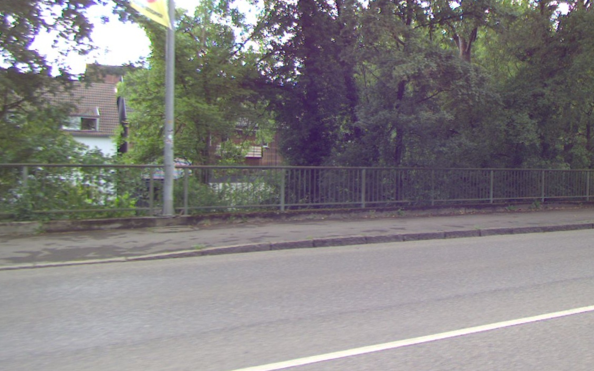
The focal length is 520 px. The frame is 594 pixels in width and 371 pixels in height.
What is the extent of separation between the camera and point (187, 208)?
37.6 ft

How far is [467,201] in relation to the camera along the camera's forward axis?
1405 cm

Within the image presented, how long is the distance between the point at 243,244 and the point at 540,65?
12.0 metres

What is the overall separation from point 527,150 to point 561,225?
5.62m

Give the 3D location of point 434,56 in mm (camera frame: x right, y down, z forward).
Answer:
(3578, -3218, 12975)

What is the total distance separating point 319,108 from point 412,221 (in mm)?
7245

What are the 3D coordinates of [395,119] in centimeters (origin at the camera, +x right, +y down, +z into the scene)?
(252, -161, 1284)

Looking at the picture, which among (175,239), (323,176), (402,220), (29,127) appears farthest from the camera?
(323,176)

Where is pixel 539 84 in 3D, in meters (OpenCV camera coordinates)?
(7.66, -3.06, 15.40)

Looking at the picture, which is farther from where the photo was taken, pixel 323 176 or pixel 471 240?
pixel 323 176

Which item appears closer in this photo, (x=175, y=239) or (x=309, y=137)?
(x=175, y=239)

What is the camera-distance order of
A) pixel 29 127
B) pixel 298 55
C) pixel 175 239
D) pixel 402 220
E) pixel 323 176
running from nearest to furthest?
pixel 175 239
pixel 402 220
pixel 29 127
pixel 323 176
pixel 298 55

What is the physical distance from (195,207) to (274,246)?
4277mm

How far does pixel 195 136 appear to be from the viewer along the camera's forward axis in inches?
582

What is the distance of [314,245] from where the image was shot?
880 centimetres

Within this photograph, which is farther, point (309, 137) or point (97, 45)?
point (309, 137)

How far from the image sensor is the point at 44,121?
1052 cm

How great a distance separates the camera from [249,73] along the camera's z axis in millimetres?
15173

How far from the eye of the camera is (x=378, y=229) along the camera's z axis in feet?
32.0

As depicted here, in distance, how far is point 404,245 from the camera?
28.6 ft

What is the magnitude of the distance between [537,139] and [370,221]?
9400 mm

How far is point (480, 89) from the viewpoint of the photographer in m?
13.6

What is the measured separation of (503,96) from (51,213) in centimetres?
1248
